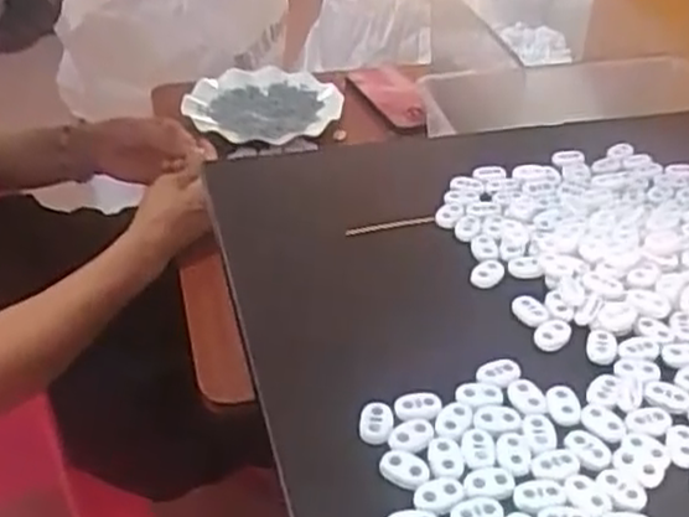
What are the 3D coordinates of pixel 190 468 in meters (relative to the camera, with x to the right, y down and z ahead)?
(-0.165, 0.225, 0.966)

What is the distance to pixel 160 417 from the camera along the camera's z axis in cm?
95.8

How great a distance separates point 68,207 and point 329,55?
0.621m

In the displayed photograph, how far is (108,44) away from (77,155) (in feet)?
1.861

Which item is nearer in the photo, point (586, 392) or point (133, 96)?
point (586, 392)

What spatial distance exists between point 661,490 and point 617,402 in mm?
48

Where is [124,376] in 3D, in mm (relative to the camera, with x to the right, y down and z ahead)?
(-232, 124, 952)

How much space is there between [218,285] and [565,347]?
1.275 feet

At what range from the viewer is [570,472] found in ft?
1.263

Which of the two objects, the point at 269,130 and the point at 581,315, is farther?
the point at 269,130

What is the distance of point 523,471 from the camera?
0.387 m

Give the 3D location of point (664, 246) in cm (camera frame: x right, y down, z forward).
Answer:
(18.4, -0.7, 50.8)

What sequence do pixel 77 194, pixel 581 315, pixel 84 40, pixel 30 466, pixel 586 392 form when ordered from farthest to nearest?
pixel 84 40 > pixel 77 194 > pixel 30 466 > pixel 581 315 > pixel 586 392

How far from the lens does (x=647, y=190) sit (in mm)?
572

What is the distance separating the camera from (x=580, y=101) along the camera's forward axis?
3.014 ft

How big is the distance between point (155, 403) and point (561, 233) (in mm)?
574

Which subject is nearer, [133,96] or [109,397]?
[109,397]

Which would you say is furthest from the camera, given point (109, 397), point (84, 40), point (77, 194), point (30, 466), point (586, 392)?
point (84, 40)

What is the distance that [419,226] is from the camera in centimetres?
54.2

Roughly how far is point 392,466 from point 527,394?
0.078 m

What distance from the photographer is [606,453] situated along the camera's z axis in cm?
39.4

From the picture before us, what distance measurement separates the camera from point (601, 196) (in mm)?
550

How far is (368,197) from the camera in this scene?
0.566m
